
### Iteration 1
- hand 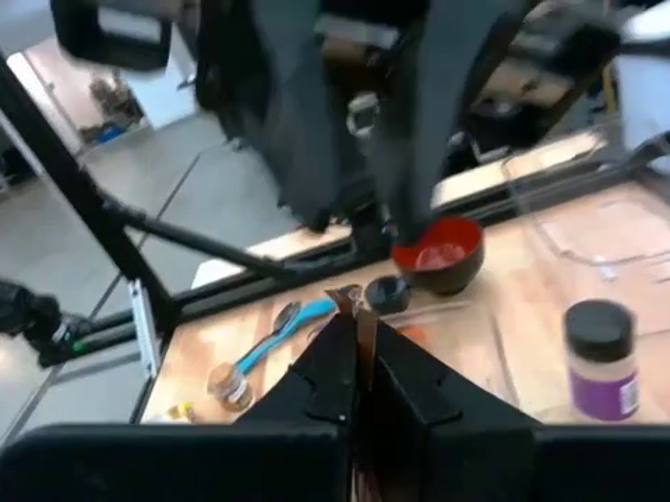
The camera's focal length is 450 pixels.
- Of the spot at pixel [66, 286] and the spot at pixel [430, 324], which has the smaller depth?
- The spot at pixel [430, 324]
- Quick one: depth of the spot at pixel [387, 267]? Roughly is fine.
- 67cm
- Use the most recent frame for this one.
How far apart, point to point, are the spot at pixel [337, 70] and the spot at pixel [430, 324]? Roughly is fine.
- 43cm
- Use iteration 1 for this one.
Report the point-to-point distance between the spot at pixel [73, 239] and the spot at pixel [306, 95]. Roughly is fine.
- 440cm

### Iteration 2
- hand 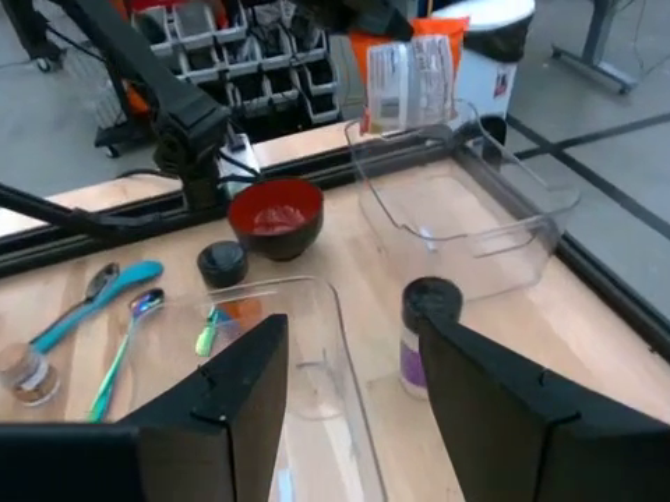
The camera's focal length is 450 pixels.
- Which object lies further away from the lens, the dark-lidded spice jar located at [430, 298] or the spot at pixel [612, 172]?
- The spot at pixel [612, 172]
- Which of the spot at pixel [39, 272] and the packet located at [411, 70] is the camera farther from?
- The spot at pixel [39, 272]
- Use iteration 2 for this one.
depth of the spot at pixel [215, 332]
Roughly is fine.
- 47cm

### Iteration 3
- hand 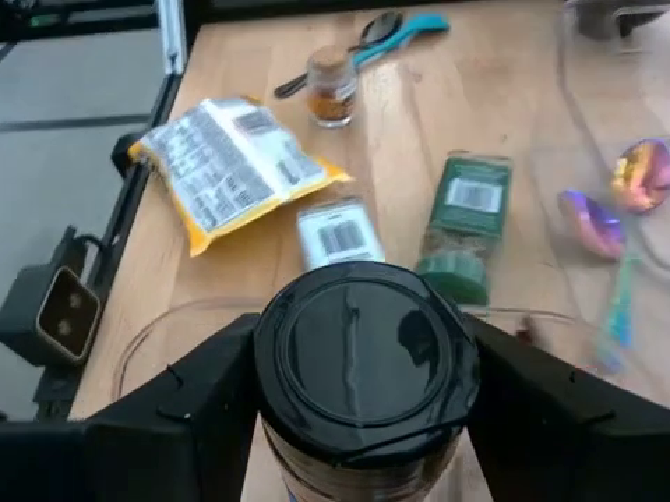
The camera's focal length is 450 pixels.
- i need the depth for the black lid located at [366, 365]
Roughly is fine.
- 8cm
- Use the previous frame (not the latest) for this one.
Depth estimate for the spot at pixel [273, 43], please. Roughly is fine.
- 207cm

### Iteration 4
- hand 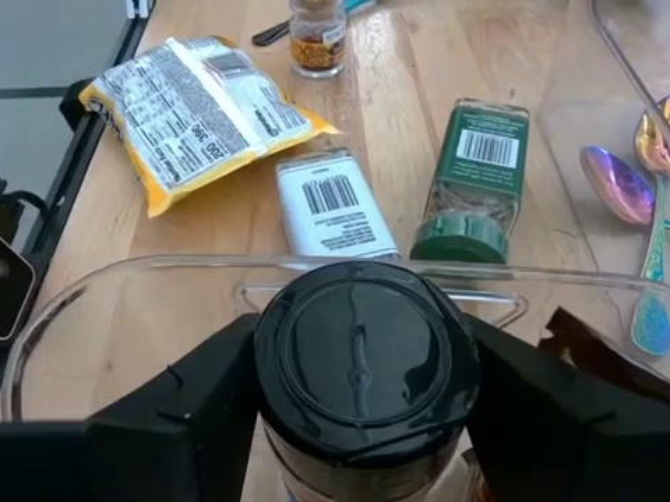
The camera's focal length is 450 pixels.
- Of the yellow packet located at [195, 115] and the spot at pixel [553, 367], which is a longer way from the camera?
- The yellow packet located at [195, 115]
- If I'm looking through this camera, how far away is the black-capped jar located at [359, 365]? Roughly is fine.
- 8cm
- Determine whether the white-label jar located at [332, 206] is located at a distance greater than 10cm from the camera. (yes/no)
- Yes
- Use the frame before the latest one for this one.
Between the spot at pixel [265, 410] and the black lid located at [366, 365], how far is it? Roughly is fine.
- 2cm
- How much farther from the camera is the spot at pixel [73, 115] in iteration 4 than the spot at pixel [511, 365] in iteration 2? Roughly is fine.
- 25cm

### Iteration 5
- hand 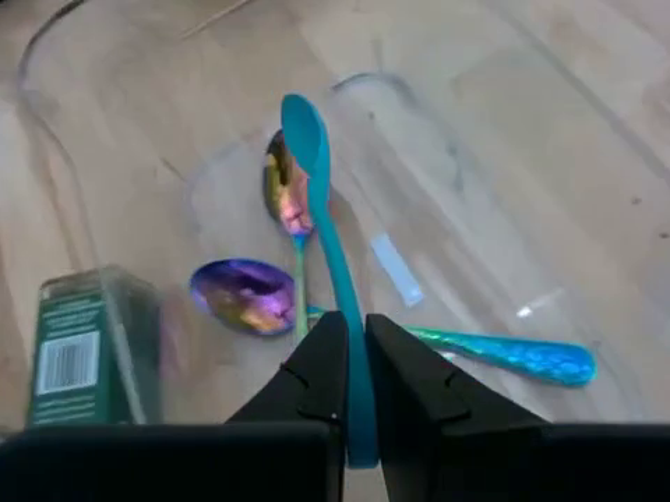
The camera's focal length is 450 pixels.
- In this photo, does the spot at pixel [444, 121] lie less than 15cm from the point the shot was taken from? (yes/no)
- No

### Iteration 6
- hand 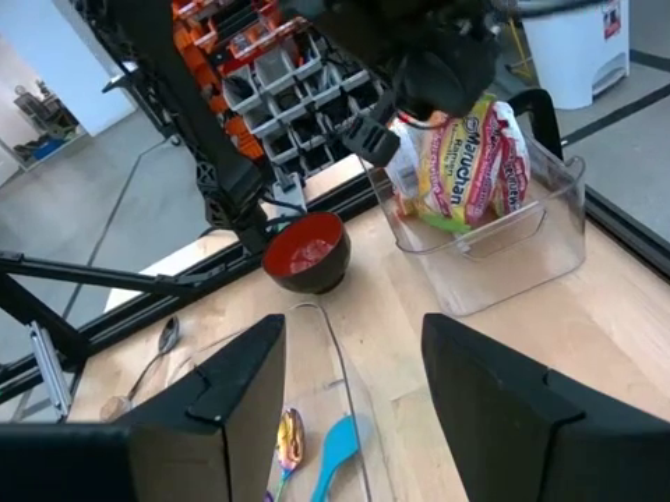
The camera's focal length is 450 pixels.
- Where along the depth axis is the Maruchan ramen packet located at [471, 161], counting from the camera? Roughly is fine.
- 47cm
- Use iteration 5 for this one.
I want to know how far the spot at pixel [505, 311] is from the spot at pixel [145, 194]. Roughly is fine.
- 21cm
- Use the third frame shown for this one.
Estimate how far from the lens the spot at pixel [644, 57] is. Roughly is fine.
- 44cm
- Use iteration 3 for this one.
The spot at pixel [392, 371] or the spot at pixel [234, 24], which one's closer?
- The spot at pixel [392, 371]
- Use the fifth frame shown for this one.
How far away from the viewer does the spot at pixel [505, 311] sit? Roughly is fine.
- 20cm
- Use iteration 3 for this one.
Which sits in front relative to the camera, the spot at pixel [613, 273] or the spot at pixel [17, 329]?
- The spot at pixel [17, 329]
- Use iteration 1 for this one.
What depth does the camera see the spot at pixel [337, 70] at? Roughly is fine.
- 16cm
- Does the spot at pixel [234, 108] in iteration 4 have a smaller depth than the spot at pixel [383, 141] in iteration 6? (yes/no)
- Yes
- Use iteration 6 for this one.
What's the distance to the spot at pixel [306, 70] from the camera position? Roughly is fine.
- 201cm
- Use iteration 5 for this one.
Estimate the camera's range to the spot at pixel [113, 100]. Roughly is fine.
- 30cm
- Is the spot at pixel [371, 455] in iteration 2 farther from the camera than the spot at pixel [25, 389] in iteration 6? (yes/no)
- No
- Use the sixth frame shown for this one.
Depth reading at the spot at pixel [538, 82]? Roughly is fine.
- 207cm
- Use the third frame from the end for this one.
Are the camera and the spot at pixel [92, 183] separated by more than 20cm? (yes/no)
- Yes
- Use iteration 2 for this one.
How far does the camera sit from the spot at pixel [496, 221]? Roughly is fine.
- 57cm
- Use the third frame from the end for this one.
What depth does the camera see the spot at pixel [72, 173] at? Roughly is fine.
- 29cm
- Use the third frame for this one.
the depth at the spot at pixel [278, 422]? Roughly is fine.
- 8cm
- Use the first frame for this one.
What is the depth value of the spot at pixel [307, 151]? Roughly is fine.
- 10cm
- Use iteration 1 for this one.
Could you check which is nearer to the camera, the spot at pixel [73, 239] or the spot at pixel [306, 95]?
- The spot at pixel [306, 95]
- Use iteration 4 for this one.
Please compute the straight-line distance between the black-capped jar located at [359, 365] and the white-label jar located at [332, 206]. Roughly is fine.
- 13cm
